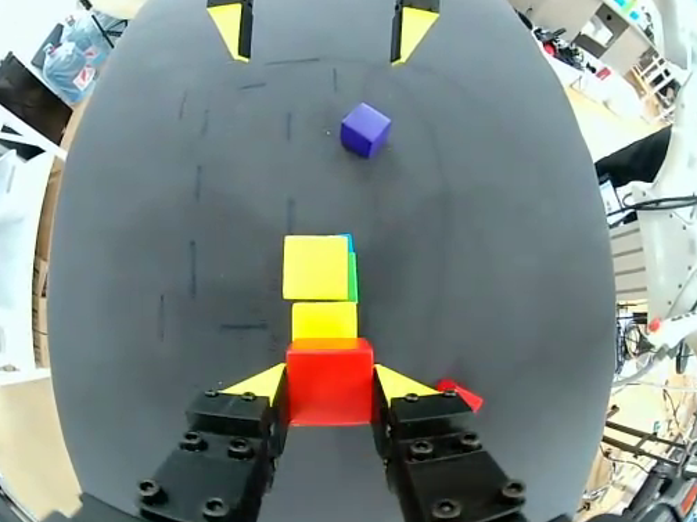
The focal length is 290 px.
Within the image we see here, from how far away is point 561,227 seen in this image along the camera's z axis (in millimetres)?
252

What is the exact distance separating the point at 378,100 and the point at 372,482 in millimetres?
356

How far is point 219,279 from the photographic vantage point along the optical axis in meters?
0.219

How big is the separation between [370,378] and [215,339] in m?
0.160

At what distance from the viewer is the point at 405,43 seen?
0.412ft

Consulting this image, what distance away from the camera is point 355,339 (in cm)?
12.4

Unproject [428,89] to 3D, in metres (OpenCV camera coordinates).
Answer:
(0.088, -0.181, 0.263)

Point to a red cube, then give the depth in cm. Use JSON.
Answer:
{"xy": [329, 382], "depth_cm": 10.2}

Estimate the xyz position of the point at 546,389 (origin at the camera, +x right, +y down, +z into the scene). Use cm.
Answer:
(20.3, 12.9, 22.4)

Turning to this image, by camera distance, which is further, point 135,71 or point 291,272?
point 135,71

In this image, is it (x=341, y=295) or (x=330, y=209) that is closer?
(x=341, y=295)

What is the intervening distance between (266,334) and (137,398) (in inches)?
5.86

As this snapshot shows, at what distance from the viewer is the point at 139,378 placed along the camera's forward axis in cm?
19.9

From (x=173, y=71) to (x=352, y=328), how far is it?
351mm

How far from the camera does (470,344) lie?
226 mm

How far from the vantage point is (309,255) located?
0.454 ft

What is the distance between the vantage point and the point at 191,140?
23.5 cm

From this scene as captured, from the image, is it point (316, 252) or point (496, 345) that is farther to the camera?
point (496, 345)
